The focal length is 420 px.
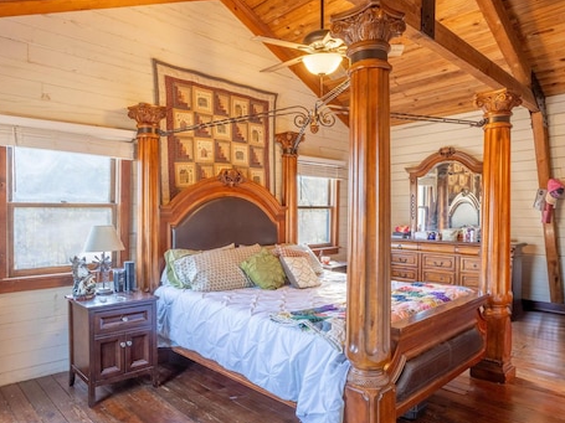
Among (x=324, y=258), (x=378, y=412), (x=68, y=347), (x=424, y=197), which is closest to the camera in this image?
(x=378, y=412)

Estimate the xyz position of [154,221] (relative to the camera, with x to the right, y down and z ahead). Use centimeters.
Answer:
(-117, 9, 369)

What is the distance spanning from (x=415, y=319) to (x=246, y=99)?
3.27m

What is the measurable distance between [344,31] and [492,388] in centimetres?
292

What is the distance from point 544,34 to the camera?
4.37 m

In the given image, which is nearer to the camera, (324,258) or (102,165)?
(102,165)

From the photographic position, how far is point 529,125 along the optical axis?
219 inches

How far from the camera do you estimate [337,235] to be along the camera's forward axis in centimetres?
619

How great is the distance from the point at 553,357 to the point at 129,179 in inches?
172

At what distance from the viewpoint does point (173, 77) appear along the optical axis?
417cm

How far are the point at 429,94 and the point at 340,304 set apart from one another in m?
3.65

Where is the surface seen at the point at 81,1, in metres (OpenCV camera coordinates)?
(-1.70, -1.77, 3.45)

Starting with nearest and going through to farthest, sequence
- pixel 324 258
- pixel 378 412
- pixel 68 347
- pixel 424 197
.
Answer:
pixel 378 412, pixel 68 347, pixel 324 258, pixel 424 197

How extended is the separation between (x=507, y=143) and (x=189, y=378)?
3.22 meters

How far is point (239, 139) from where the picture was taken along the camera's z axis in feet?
15.8

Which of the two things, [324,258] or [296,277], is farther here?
[324,258]

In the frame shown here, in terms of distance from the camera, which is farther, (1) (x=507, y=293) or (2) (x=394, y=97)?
(2) (x=394, y=97)

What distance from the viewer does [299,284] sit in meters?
3.74

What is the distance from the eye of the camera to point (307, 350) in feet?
7.72

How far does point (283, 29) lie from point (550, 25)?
8.79 feet

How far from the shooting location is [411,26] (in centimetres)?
255

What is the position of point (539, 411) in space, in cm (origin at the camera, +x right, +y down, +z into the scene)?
(179, 140, 300)

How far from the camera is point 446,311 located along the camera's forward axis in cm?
281
